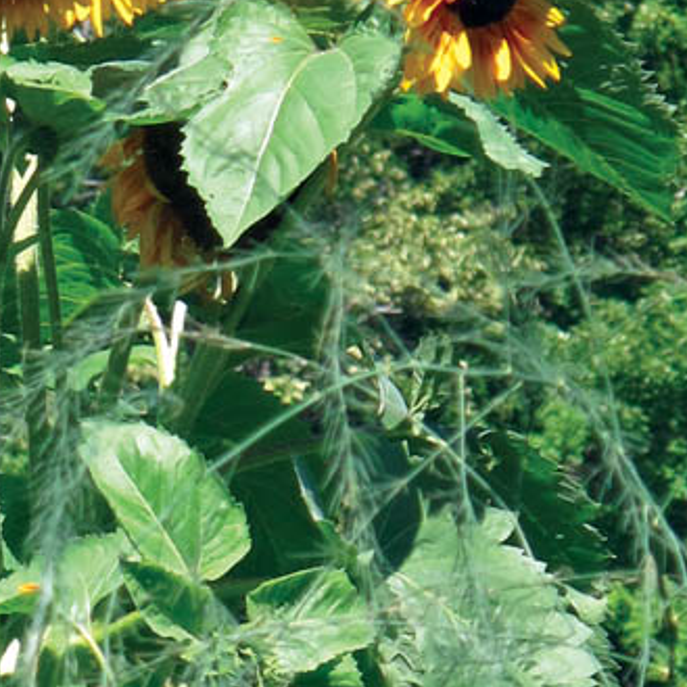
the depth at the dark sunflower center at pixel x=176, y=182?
Roughly 1.71 metres
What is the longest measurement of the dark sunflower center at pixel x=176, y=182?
Roughly 0.07 metres
